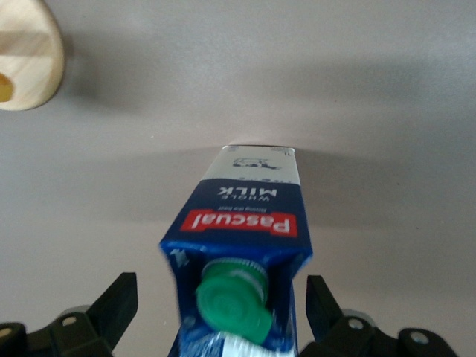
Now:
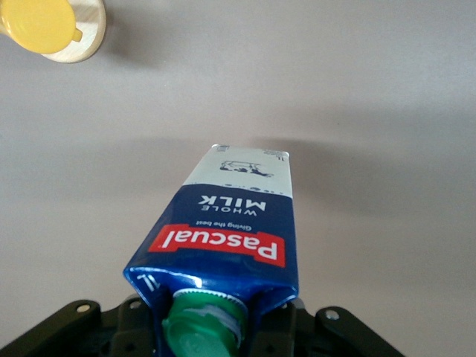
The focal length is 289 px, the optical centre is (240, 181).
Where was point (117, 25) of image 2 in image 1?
[79, 57]
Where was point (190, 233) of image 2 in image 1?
moved
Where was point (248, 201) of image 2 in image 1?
moved
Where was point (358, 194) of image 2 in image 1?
[419, 270]
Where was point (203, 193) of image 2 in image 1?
moved
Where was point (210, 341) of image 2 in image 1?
moved
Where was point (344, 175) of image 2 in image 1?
[402, 247]
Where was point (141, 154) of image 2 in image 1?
[127, 222]
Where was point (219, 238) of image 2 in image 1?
moved
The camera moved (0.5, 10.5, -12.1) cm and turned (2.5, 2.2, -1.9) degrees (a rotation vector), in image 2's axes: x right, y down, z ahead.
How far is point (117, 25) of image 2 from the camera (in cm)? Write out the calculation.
Same point in image 1: (79, 57)
Lens distortion: small
With the camera's turn undone = (79, 57) rotated by (-2.5, -2.2, 1.9) degrees = (71, 64)
Shift in x = 71 − 117 = -46 px
Pixels from centre = 71 − 240 = -169 px
Depth = (focal length × move right − pixels from centre × move ahead) / shift = (289 × 0.5 − (-169) × (-12.1)) / (-46) = (144.5 − 2044.9) / (-46) = -1900.4 / (-46) = 41.3 cm
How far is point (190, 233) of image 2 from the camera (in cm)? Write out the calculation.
Same point in image 1: it moved, so can't triangulate
Estimated depth ≈ 12.0 cm
